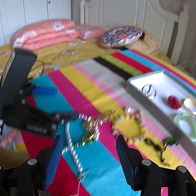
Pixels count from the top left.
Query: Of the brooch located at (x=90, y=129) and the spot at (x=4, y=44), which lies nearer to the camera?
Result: The brooch located at (x=90, y=129)
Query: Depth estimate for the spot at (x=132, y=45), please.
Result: 899 mm
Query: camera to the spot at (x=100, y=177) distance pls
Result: 156 mm
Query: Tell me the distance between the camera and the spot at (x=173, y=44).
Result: 902 mm
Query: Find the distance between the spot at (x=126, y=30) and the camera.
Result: 900 mm
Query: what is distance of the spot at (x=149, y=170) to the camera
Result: 64 mm
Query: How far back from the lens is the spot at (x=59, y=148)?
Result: 99 mm
